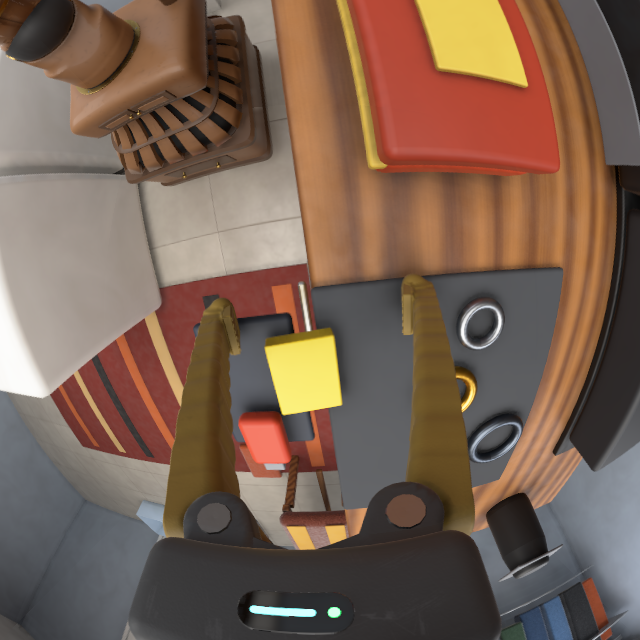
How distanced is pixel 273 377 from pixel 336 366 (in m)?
0.057

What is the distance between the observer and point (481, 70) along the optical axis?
0.318 feet

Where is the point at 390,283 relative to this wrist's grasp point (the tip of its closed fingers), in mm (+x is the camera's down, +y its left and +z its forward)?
(-20, -62, -3)

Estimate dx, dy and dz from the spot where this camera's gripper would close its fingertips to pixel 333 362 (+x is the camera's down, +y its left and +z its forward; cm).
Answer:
(4.8, -1.3, 0.7)

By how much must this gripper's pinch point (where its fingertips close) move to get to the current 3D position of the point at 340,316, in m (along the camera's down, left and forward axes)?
(0.008, -0.020, 0.009)

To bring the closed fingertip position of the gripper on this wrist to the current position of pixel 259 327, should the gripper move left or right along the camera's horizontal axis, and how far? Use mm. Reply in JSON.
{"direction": "left", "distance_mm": 53}

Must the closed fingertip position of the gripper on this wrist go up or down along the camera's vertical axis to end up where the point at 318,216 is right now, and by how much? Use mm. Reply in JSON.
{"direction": "up", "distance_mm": 75}

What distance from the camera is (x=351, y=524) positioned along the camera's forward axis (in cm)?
41.1

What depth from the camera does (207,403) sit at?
4.05 inches

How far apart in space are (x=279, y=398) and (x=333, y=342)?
0.075 meters

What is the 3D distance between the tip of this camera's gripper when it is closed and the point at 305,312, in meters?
0.209

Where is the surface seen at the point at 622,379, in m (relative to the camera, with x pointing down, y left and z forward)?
(0.079, -0.404, 0.199)

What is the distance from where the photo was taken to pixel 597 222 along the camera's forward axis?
0.194 meters

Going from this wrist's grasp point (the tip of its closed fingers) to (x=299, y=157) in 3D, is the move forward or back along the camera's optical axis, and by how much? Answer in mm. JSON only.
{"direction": "back", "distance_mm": 35}

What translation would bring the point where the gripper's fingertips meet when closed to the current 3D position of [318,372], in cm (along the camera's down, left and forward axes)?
(5.8, 0.0, 0.9)

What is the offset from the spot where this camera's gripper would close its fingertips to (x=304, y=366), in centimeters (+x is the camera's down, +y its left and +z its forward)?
(5.2, 1.2, 0.5)

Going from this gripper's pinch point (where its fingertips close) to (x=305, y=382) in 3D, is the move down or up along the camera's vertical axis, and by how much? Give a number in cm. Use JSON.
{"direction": "down", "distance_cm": 6.8}

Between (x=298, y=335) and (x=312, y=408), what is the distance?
75 mm

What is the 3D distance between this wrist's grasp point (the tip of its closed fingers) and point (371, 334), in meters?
0.056

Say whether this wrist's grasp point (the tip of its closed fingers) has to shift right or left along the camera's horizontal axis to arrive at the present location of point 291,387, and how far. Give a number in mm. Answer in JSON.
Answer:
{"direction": "left", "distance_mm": 25}
